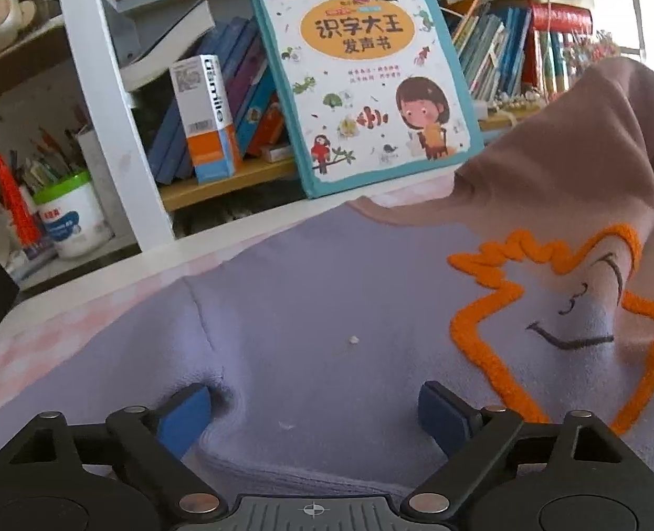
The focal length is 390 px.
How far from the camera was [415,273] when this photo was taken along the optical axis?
243 millimetres

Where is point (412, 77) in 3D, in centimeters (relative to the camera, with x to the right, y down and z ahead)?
(10.4, -23.0, 43.0)

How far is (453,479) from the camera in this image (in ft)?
0.210

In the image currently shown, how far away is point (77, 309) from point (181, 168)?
0.223 metres

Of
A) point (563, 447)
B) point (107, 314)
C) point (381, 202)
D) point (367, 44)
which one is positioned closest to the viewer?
point (563, 447)

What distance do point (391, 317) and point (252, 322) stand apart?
0.079m

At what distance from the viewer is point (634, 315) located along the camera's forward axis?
160 mm

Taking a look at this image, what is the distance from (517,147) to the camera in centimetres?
29.4

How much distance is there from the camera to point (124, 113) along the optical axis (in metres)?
0.333

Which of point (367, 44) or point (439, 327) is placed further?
point (367, 44)

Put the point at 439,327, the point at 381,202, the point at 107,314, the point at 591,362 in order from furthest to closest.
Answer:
the point at 381,202 > the point at 107,314 > the point at 439,327 > the point at 591,362

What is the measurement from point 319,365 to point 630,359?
0.494ft

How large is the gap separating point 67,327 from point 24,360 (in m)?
0.050

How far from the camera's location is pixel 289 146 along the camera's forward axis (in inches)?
17.14

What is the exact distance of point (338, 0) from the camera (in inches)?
15.56

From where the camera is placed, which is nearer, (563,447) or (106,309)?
(563,447)

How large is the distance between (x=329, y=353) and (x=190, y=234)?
0.961 feet

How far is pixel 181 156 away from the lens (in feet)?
1.474

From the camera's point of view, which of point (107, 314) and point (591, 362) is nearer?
point (591, 362)

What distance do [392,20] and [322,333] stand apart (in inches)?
16.10

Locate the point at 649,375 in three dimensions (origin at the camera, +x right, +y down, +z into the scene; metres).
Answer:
(0.141, 0.044, 0.123)

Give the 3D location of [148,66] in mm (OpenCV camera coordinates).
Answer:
(-191, -221, 357)

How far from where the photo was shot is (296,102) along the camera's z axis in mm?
403
